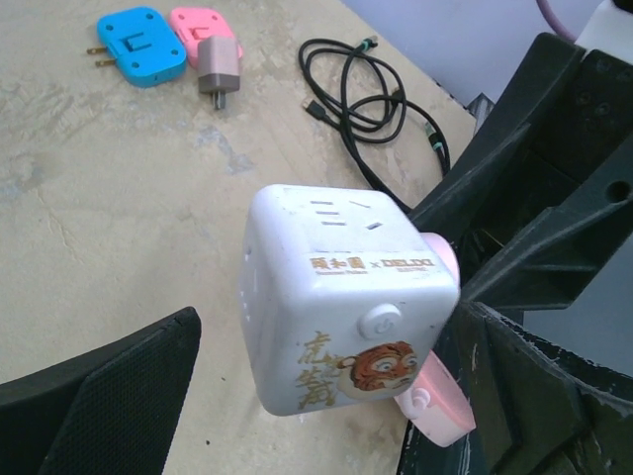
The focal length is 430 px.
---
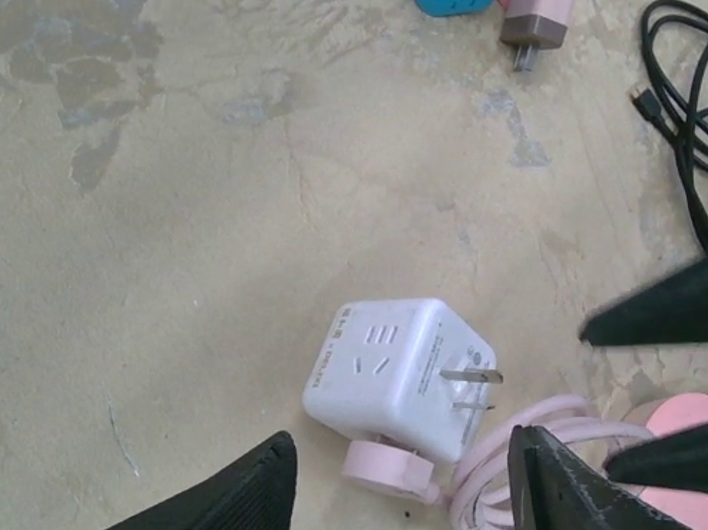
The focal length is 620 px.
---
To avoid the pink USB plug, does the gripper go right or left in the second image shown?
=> Left
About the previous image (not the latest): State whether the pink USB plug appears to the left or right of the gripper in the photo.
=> Left
